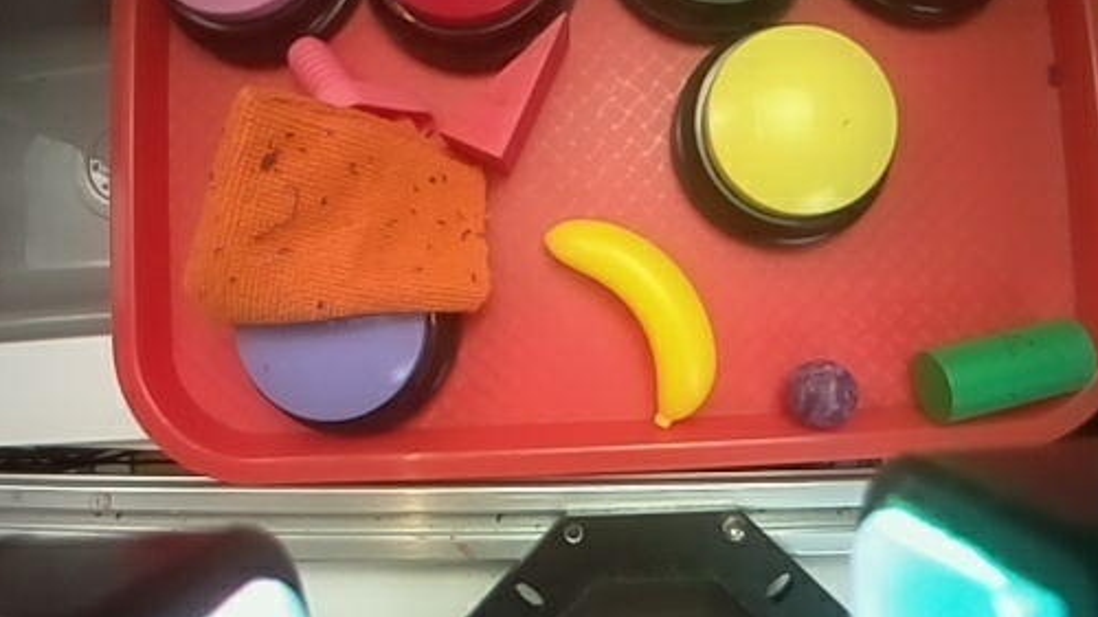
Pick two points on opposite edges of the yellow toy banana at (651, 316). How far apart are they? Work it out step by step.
True size ≈ 8.2 cm
Edges: (591, 221), (704, 401)
Size in the image = √((704 - 591)² + (401 - 221)²) = 213 px
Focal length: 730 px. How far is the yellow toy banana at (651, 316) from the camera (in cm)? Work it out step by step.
Distance from the camera = focal length × true size / size in the image = 730 × 8.2 / 213 = 28.1 cm
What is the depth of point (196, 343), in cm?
29.6
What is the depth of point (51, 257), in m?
0.30
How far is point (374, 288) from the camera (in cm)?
24.8
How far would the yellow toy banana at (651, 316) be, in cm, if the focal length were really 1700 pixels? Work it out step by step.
Distance from the camera = focal length × true size / size in the image = 1700 × 8.2 / 213 = 65.4 cm
